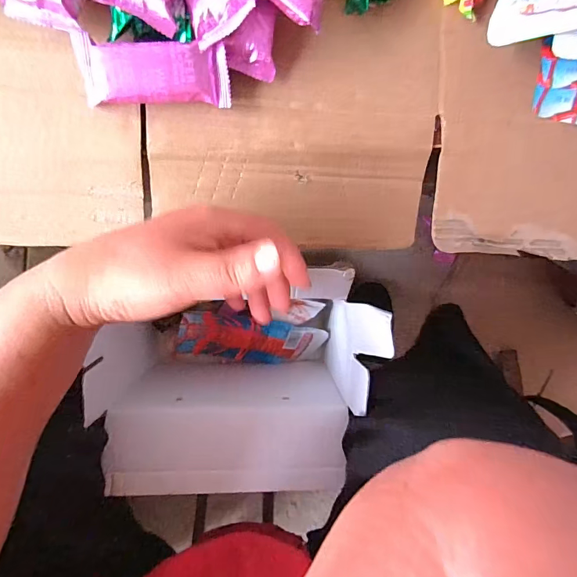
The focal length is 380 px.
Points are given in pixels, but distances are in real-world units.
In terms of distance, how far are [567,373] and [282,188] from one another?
31.58 inches

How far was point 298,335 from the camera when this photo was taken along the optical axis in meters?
0.549

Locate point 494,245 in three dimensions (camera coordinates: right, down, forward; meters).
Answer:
(0.174, -0.038, 0.324)

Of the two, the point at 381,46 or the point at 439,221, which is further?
the point at 439,221

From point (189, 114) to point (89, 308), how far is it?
0.523 ft

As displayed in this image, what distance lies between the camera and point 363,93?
0.284 meters

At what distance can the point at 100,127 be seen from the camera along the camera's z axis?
0.871 ft

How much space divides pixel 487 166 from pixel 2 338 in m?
0.350

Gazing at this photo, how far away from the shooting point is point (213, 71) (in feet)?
0.837

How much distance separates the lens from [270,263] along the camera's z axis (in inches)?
7.49

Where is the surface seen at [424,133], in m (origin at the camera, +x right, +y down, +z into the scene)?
(0.107, -0.124, 0.296)

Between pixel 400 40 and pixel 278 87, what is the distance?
102 millimetres

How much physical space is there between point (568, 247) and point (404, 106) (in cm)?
19.3

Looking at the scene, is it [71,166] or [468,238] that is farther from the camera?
[468,238]

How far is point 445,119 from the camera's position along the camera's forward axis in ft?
0.967

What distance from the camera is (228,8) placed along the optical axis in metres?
0.230

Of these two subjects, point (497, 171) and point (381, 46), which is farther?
point (497, 171)

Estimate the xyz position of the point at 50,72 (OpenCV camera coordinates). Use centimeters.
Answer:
(-16.3, -14.9, 25.3)

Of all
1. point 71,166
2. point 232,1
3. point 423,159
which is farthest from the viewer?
point 423,159

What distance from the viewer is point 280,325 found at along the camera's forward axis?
21.33 inches

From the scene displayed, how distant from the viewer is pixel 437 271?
777mm

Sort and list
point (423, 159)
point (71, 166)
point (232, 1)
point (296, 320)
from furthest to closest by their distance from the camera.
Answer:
point (296, 320)
point (423, 159)
point (71, 166)
point (232, 1)

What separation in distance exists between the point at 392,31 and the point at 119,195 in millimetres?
244
